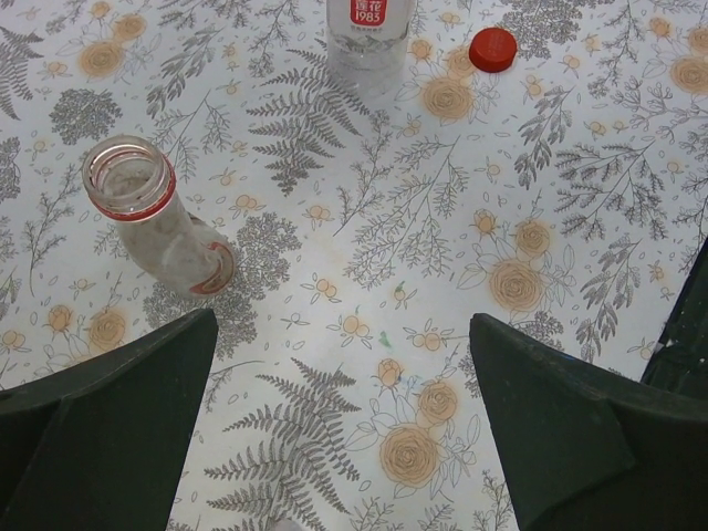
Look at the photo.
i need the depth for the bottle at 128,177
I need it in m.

about 0.205 meters

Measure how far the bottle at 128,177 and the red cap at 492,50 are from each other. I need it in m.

about 0.322 meters

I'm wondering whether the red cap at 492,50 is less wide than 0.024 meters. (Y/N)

N

